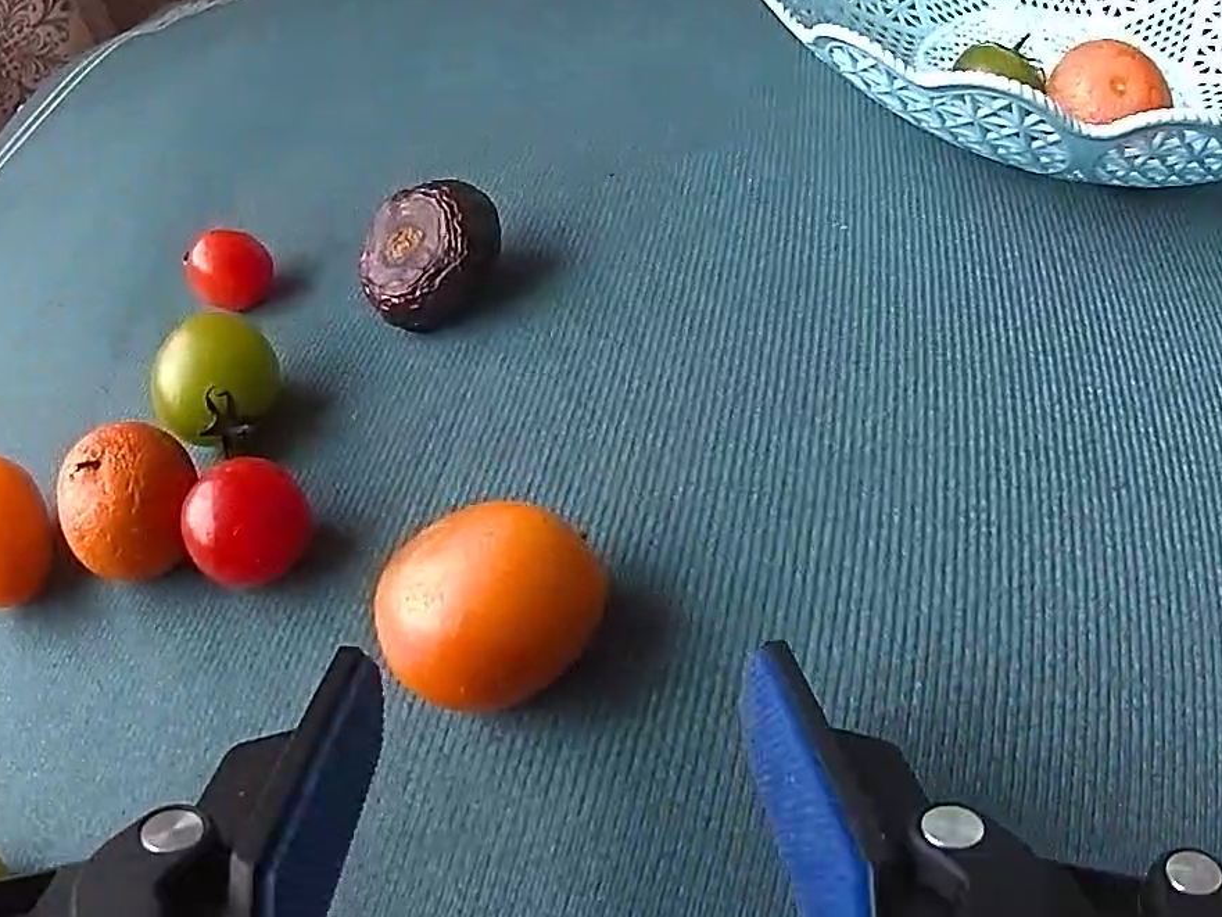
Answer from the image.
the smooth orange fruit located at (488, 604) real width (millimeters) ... 40
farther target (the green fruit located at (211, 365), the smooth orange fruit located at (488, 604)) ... green fruit
